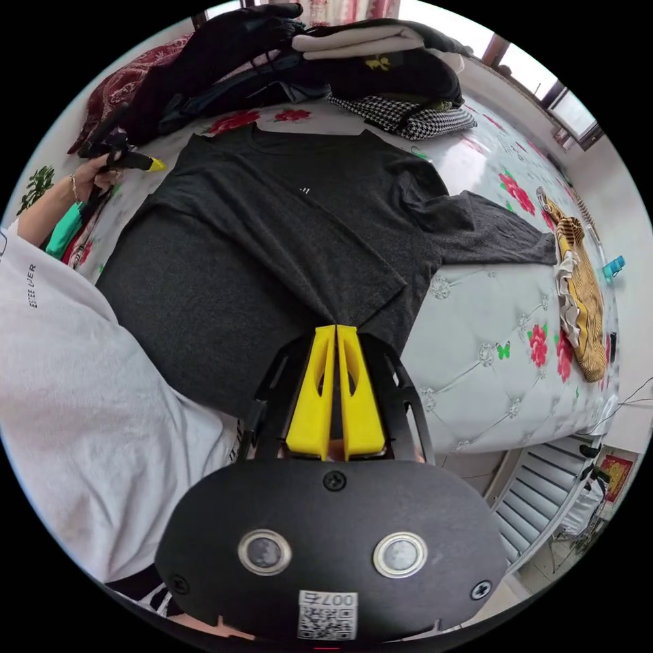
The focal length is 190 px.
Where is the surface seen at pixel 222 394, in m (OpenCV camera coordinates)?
(-0.120, 0.069, 0.191)

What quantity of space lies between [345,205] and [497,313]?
10.06 inches

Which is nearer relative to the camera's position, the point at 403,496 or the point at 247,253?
the point at 403,496

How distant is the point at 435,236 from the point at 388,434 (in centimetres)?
24.0

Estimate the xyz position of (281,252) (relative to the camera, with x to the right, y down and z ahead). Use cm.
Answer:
(-5.2, -8.9, 19.7)

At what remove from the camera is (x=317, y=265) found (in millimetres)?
197

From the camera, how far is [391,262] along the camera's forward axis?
20.0 centimetres

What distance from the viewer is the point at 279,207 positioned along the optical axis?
0.676 ft

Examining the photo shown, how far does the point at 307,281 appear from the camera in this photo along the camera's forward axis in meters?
0.195

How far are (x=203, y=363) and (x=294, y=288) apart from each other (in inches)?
5.33

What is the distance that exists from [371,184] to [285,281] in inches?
7.22

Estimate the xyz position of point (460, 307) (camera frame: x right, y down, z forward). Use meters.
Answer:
(0.167, -0.031, 0.204)

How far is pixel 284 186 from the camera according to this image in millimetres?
212

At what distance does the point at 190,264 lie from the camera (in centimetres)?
19.7

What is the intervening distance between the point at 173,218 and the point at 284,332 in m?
0.261

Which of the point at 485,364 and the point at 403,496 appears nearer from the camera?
the point at 403,496

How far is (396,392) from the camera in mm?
74

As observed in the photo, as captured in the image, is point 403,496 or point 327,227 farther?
point 327,227

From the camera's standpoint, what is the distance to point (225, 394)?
191mm

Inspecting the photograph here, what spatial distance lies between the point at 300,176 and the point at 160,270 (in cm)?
23.6

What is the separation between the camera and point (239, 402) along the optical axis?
19.1 cm
